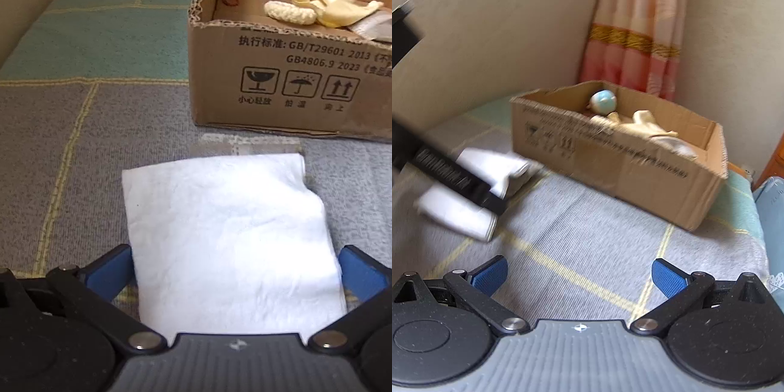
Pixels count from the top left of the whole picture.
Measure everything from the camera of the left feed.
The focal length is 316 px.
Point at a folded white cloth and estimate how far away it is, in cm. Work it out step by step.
Position in the image: (229, 230)
Endpoints: (134, 261), (330, 234)
Apparent span = sqrt((330 - 134)^2 + (261 - 234)^2) = 198 px
True span: about 9.1 cm
Distance = focal length * true span / apparent span = 316 * 9.1 / 198 = 14.5 cm
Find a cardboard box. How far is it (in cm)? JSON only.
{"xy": [351, 92], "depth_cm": 17.7}
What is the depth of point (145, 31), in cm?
26.4
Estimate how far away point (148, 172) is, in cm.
15.2
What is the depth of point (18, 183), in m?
0.17
